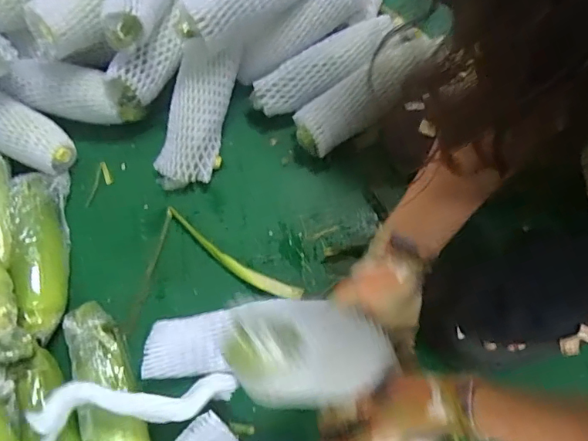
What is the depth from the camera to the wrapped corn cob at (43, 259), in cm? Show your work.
Opposite edges: (40, 174), (40, 344)
Real size across the view ≈ 20.9 cm
Apparent size = 344 - 174 = 170 px
Focal length ≈ 460 px
Depth = focal length · real size / apparent size = 460 · 20.9 / 170 = 56.6 cm
